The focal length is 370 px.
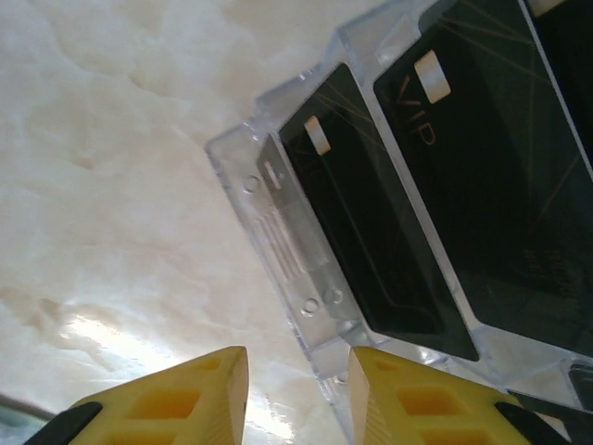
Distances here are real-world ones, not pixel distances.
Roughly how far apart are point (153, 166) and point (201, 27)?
0.07 meters

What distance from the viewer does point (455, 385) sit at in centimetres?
7.0

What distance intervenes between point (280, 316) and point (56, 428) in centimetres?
11.6

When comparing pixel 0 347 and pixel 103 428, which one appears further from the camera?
pixel 0 347

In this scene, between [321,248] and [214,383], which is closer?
[214,383]

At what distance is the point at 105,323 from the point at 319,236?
10.8 centimetres

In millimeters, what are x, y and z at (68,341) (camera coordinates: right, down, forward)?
(-108, 55, 171)

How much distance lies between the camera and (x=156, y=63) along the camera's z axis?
160 mm

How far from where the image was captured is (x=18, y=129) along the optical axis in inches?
6.42

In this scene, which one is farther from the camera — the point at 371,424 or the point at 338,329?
the point at 338,329

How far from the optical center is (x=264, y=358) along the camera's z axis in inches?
6.74

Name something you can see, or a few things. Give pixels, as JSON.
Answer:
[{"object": "clear acrylic rack", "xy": [287, 250]}]

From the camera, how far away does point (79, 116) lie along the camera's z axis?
6.40 inches

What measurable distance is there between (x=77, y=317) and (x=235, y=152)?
0.11 metres

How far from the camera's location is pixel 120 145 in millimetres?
163

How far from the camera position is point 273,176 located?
0.16 metres

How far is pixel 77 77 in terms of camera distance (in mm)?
161

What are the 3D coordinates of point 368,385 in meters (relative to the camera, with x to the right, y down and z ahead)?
(0.014, 0.031, 0.071)
